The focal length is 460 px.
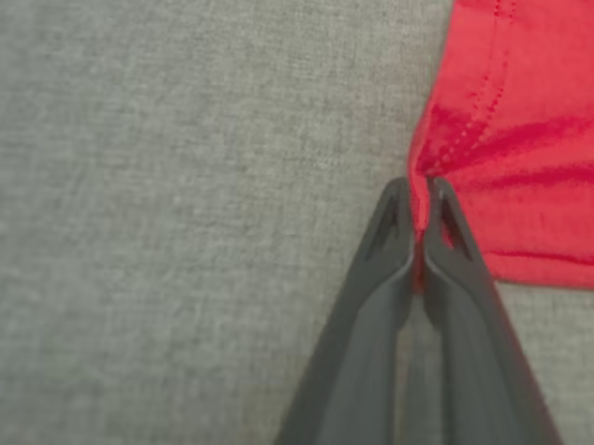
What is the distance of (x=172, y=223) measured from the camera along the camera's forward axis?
0.098m

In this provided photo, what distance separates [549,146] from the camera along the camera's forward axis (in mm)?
101

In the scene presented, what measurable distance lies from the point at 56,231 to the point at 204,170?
0.029 metres

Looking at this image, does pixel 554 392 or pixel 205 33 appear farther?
pixel 205 33

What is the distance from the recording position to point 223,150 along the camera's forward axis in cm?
10.4

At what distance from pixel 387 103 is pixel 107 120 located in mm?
63

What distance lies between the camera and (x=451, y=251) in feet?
0.262

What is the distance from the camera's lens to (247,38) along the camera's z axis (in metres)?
0.119

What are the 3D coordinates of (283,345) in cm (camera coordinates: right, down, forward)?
(-0.2, 2.2, 8.8)

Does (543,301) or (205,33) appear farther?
(205,33)

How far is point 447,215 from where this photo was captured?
0.293 ft

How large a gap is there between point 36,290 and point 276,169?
0.048m

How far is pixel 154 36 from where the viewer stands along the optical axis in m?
0.120

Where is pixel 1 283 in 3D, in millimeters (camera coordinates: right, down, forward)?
(-52, 11, 96)

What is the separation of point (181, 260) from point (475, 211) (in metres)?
0.061

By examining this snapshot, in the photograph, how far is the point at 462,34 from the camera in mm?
117

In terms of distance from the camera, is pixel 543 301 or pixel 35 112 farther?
pixel 35 112

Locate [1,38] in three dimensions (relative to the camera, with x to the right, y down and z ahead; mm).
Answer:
(-71, -45, 122)

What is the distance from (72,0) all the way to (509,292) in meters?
0.131

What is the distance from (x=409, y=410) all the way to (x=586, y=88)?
94mm

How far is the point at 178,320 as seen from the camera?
0.298 ft
